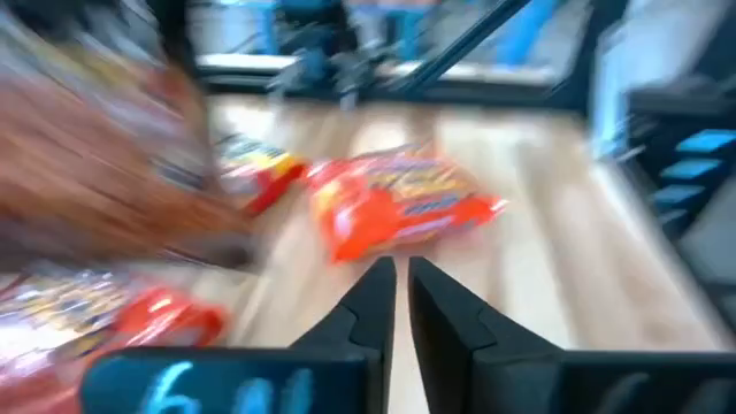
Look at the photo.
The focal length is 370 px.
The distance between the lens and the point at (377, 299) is eight centimetres.
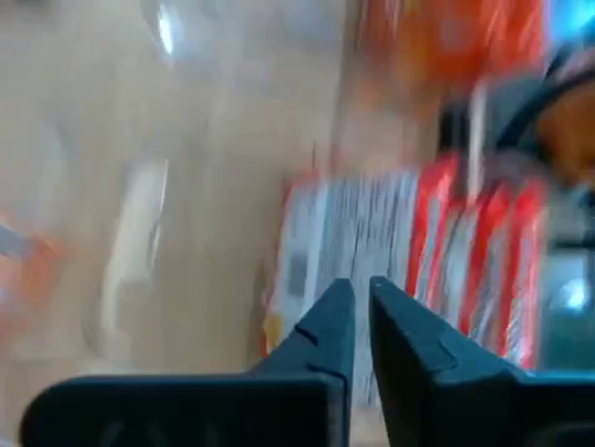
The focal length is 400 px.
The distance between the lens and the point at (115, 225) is twenty-six centimetres.
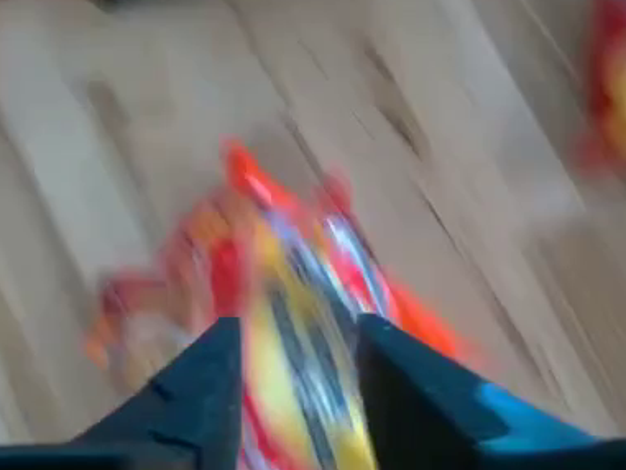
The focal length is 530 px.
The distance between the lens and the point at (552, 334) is twenty-four centimetres.
